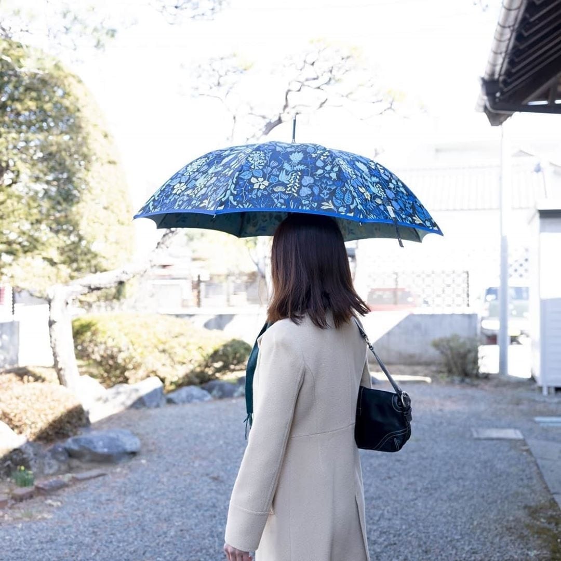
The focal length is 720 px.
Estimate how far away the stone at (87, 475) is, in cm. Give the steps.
Opposite edges: (72, 479), (106, 471)
Real size ≈ 27.8 cm
Apparent size = √((106 - 72)² + (479 - 471)²) = 35 px
Distance from the camera = focal length × real size / apparent size = 720 × 27.8 / 35 = 571.9 cm
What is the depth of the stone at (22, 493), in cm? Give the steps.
Opposite edges: (11, 496), (36, 490)
Real size ≈ 18.5 cm
Apparent size = √((36 - 11)² + (496 - 490)²) = 26 px
Distance from the camera = focal length × real size / apparent size = 720 × 18.5 / 26 = 512.3 cm
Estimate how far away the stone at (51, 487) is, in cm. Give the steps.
Opposite edges: (35, 490), (66, 481)
Real size ≈ 24.0 cm
Apparent size = √((66 - 35)² + (490 - 481)²) = 32 px
Distance from the camera = focal length × real size / apparent size = 720 × 24.0 / 32 = 540.0 cm
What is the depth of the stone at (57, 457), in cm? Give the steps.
Opposite edges: (57, 443), (57, 474)
Real size ≈ 25.4 cm
Apparent size = 474 - 443 = 31 px
Distance from the camera = focal length × real size / apparent size = 720 × 25.4 / 31 = 589.9 cm
